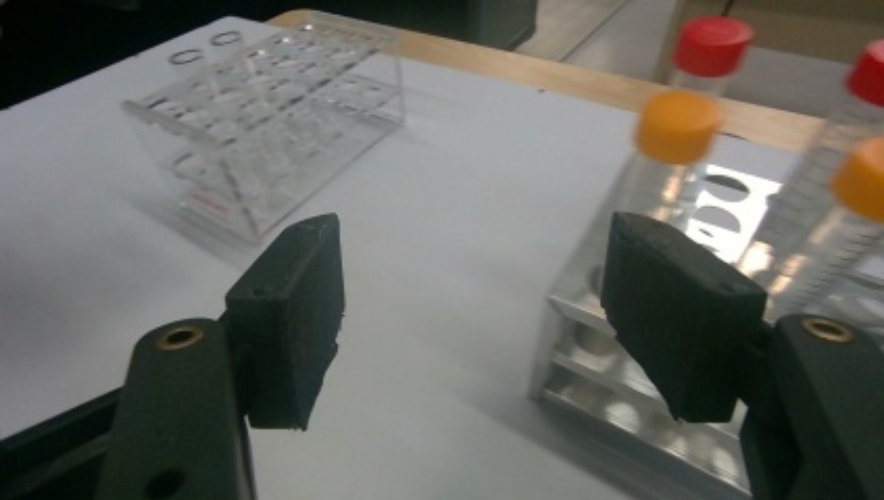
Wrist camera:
The width of the orange cap at (680, 121) is 0.019 m.
The scene depth at the orange cap at (680, 121) is 0.119 m.
